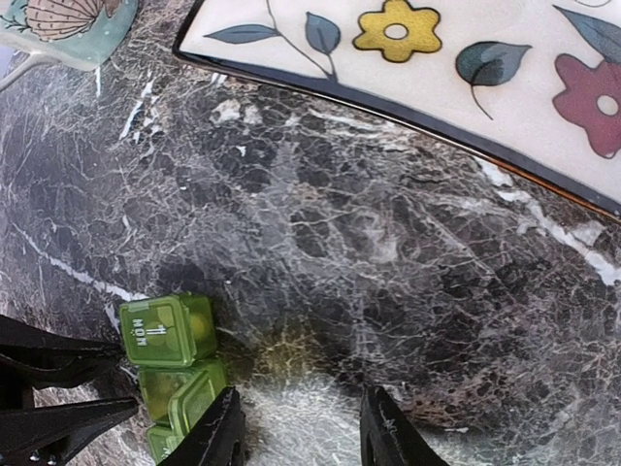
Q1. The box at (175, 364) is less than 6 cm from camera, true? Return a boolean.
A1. false

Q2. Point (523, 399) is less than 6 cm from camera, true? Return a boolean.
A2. false

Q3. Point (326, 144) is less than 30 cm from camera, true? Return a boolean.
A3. true

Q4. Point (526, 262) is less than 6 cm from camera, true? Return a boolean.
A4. false

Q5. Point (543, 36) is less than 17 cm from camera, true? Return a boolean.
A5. true

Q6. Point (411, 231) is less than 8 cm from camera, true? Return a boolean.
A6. false

